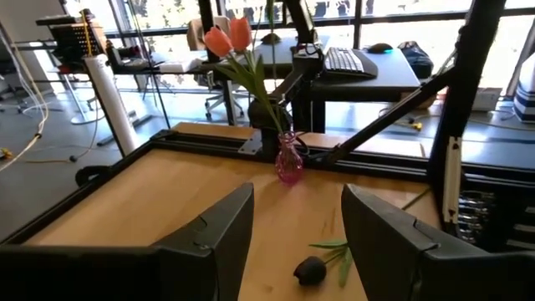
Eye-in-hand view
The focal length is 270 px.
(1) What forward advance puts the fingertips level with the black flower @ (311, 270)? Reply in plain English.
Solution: The approach depth from the fingertips to the black flower @ (311, 270) is about 8.0in.
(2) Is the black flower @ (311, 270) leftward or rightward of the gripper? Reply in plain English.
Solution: To bring the tool in line with the black flower @ (311, 270), nudge it right.
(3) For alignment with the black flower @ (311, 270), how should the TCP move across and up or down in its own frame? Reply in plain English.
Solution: Aligning the claw with the black flower @ (311, 270) in the end effector's frame takes 1.9in right and 9.0in down.
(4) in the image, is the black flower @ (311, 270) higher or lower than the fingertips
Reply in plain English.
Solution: The black flower @ (311, 270) is lower in the image.
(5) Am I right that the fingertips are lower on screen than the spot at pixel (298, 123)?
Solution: Yes.
